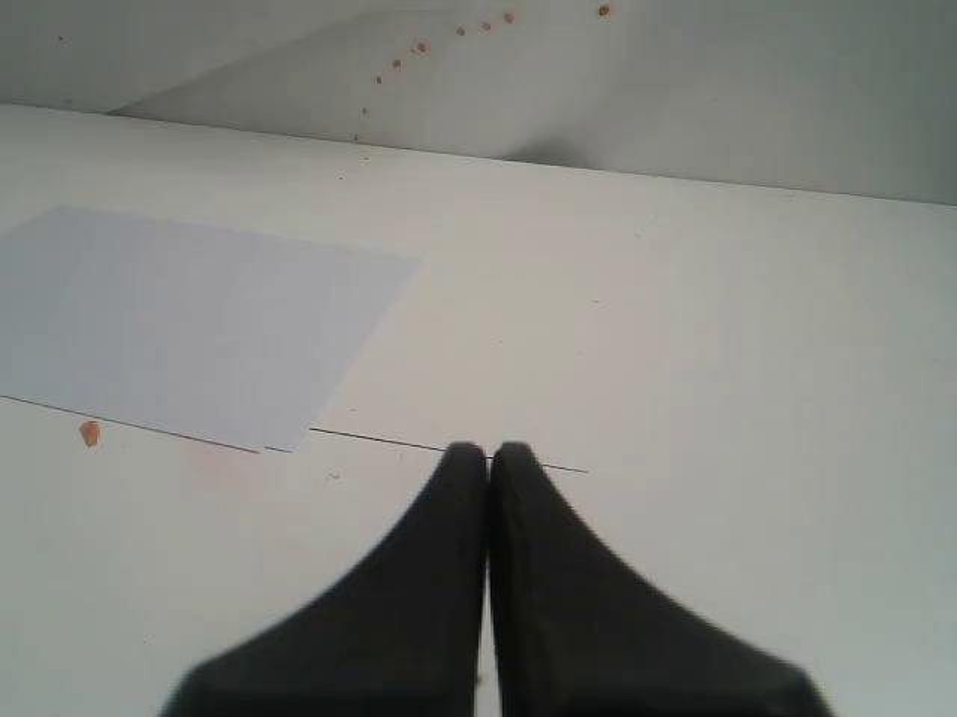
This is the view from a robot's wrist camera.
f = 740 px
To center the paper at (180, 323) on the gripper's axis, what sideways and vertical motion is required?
Left 184 mm and down 85 mm.

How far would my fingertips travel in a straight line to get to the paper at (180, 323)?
394 mm.

